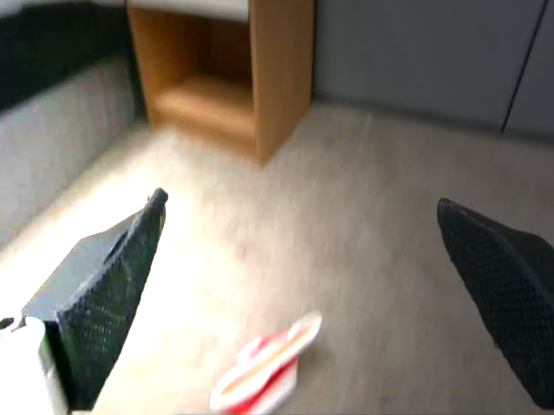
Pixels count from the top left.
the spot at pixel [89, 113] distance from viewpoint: 787 mm
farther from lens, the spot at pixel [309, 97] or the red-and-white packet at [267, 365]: The spot at pixel [309, 97]
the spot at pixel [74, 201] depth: 704 mm
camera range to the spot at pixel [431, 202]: 675 mm
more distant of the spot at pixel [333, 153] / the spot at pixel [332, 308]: The spot at pixel [333, 153]
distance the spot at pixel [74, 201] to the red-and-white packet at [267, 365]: 561 mm
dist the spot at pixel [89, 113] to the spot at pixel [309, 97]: 597 mm
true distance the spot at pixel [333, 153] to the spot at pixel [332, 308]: 392 mm
